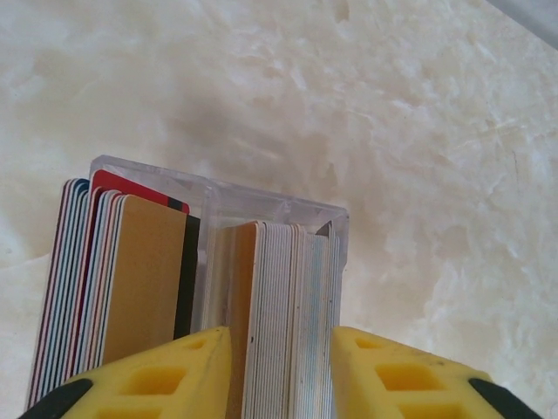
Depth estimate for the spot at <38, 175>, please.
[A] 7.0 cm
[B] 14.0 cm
[B]
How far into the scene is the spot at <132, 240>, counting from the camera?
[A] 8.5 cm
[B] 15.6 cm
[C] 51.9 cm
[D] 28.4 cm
[A]
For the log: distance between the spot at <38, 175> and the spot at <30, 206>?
1.3 cm
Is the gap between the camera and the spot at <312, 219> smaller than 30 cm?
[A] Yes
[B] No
[A]
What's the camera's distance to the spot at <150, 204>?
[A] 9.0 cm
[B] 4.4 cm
[A]
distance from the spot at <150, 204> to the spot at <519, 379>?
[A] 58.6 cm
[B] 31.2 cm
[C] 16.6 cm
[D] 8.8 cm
[B]
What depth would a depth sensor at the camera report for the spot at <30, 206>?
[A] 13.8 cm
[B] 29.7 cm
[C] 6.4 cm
[A]
